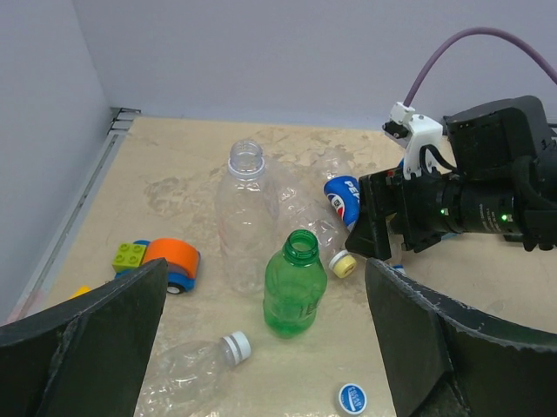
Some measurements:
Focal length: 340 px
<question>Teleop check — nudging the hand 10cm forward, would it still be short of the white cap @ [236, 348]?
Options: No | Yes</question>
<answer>No</answer>
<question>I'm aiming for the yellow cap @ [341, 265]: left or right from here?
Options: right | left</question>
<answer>right</answer>
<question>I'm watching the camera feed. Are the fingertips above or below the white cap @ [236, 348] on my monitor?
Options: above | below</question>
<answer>above</answer>
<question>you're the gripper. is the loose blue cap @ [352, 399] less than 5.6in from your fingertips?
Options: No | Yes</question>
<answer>No</answer>
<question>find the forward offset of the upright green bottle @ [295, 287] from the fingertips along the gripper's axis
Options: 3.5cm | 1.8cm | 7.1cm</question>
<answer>7.1cm</answer>
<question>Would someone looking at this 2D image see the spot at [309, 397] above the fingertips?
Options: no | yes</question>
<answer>no</answer>
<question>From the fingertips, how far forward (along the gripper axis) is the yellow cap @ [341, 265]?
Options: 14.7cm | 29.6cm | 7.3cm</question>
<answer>14.7cm</answer>
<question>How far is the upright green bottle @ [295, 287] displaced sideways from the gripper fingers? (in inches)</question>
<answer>right: 0.7in</answer>
